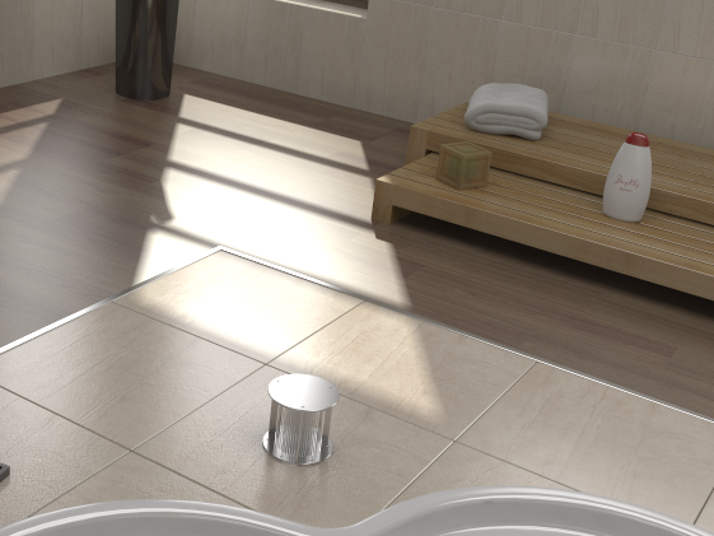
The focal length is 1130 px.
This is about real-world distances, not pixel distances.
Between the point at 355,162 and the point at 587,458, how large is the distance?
197 cm

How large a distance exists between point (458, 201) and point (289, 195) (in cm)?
62

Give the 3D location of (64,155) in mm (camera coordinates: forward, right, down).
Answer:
(3947, -1045, -399)

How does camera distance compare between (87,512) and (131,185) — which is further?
(131,185)

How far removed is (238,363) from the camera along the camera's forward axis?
8.91ft

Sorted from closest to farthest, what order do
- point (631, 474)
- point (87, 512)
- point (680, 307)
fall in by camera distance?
point (87, 512) < point (631, 474) < point (680, 307)

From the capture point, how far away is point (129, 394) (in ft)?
8.27

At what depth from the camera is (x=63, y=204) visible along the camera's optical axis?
3.52 metres

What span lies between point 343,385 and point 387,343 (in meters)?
0.27

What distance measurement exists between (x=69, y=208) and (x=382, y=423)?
1450 mm

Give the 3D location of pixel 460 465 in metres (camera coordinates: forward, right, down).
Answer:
(2.44, 0.21, 0.41)

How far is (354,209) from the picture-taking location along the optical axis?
3.79 m

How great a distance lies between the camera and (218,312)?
2.95 meters

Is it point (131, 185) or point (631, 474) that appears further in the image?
point (131, 185)

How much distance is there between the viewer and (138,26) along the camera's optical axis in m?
4.58

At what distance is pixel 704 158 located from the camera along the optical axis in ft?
13.2

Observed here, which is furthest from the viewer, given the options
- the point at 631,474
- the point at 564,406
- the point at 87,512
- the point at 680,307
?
the point at 680,307

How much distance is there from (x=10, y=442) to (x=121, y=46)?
2705 millimetres

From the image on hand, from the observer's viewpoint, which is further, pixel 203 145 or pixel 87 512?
pixel 203 145

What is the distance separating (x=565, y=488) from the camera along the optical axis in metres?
2.41

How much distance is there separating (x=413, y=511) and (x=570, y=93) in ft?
8.56

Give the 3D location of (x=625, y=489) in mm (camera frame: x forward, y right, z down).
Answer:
(2438, 553, 458)

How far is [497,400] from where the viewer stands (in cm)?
272
